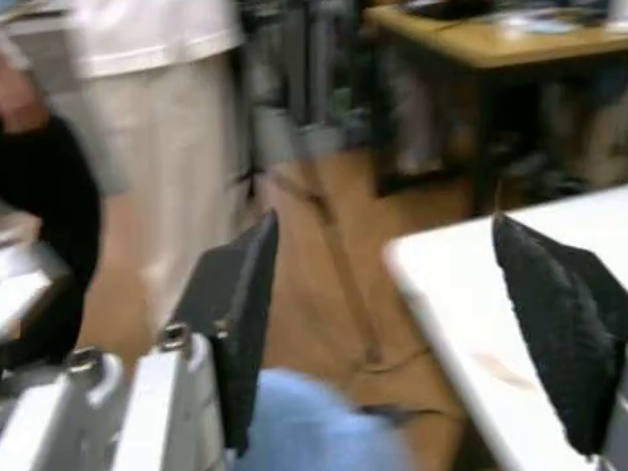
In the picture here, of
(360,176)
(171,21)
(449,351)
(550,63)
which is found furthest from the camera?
(360,176)

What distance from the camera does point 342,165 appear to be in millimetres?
2653

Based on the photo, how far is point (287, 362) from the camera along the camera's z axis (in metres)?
1.511

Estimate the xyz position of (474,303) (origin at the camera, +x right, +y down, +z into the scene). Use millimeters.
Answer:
(152, 48, 394)

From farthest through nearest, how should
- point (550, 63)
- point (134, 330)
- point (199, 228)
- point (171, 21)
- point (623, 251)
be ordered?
point (134, 330)
point (550, 63)
point (199, 228)
point (171, 21)
point (623, 251)

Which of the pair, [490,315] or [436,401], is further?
[436,401]

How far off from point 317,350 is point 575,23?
1.286 metres

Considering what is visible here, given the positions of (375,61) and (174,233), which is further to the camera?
(375,61)

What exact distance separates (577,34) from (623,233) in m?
1.167

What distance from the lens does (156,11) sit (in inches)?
31.33

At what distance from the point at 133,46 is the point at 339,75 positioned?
2.224 meters

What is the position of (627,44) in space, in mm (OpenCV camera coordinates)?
(1019, -467, 1314)

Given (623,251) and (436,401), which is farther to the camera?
(436,401)

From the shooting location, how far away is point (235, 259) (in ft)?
0.385

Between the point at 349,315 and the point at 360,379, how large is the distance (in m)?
0.266

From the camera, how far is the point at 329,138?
2.934 m

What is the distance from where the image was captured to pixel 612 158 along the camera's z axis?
6.937 feet

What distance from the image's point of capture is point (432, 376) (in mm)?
1415

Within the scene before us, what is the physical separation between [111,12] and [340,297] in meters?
1.179

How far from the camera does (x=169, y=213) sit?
3.083 feet

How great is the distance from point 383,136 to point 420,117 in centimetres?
19.9

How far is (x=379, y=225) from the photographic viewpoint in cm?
212.5

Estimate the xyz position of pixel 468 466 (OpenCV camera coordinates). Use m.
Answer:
(0.187, 0.210, 0.503)
